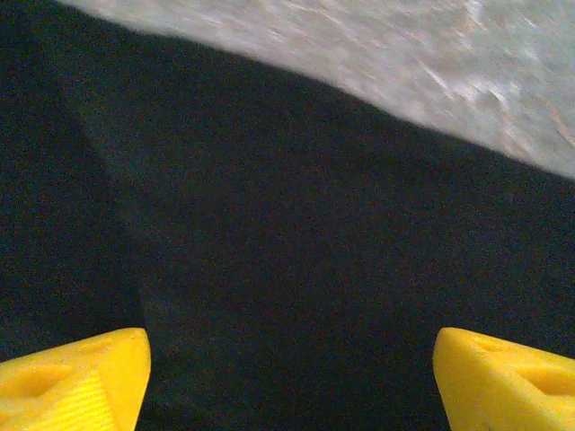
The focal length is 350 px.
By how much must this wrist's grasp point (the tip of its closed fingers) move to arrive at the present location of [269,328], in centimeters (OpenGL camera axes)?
(-0.7, 0.1, -1.1)

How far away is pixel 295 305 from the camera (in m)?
0.106

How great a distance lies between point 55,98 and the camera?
0.335 ft

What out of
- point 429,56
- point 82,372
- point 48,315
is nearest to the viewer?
point 82,372

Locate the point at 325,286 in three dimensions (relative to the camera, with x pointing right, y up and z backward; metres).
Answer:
(0.011, -0.023, -0.108)

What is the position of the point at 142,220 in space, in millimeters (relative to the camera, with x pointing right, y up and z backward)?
(-43, -2, -101)

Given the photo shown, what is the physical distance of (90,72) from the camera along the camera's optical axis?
10.4 cm

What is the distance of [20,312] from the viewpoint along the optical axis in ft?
0.315

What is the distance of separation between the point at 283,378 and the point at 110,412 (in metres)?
0.047

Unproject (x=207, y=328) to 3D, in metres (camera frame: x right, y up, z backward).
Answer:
(-0.024, -0.034, -0.102)

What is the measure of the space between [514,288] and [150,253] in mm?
116

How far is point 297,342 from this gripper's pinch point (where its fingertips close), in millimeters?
12

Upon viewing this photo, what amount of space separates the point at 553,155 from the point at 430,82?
5.1 centimetres

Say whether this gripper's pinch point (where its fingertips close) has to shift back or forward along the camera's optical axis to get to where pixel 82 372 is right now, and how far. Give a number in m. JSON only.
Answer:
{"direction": "back", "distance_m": 0.026}

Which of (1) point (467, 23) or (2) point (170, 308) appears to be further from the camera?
(1) point (467, 23)

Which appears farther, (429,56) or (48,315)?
(429,56)

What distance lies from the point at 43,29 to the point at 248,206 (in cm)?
8.1

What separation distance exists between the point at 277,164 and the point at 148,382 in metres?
0.073

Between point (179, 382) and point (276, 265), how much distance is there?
0.141ft

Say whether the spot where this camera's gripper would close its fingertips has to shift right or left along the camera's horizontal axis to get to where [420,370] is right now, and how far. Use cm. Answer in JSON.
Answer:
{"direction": "right", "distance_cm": 4.0}

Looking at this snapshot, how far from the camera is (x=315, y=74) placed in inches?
4.47

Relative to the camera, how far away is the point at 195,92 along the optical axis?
107mm

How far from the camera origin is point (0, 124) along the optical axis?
10.0 cm

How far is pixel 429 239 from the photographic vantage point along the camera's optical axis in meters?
0.113

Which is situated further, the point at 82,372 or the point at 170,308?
the point at 170,308

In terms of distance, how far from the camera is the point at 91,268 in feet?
0.324

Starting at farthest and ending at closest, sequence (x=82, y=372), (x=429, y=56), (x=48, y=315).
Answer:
(x=429, y=56), (x=48, y=315), (x=82, y=372)
